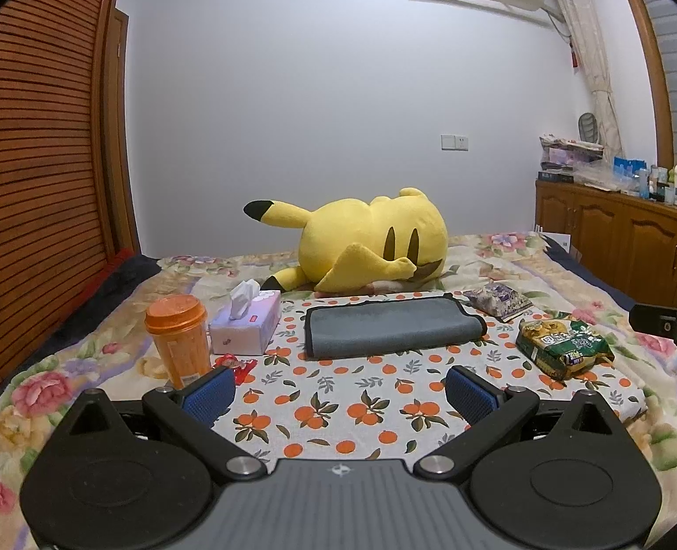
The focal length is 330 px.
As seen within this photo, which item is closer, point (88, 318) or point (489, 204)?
point (88, 318)

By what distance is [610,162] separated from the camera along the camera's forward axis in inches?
51.87

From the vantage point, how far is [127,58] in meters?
1.471

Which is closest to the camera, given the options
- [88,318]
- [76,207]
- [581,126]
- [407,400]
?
[407,400]

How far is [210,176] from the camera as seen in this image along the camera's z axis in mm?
1786

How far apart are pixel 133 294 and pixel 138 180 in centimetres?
141.6

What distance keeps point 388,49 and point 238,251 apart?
1533mm

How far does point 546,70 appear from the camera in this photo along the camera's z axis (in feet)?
5.195

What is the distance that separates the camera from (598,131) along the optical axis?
58.18 inches

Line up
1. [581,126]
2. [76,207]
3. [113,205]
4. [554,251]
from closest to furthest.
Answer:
[76,207] → [113,205] → [554,251] → [581,126]

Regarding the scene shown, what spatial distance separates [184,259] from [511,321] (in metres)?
1.018

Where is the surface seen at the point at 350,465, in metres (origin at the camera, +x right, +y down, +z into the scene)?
(0.002, 0.039, 0.059)

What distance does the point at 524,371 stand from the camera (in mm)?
416

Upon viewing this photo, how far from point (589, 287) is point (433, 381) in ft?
2.226

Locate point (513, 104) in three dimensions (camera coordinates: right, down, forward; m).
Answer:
(1.114, -1.116, 1.684)

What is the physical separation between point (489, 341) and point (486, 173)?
1.657 meters

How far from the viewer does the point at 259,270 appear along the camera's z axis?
1029 mm

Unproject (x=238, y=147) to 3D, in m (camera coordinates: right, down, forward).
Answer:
(-0.577, -0.748, 1.743)

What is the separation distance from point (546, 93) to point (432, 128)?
942mm

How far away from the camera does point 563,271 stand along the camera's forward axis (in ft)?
2.869

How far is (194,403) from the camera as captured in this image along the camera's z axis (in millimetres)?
104

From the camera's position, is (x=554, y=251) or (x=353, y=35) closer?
(x=554, y=251)

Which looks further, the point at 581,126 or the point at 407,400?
the point at 581,126
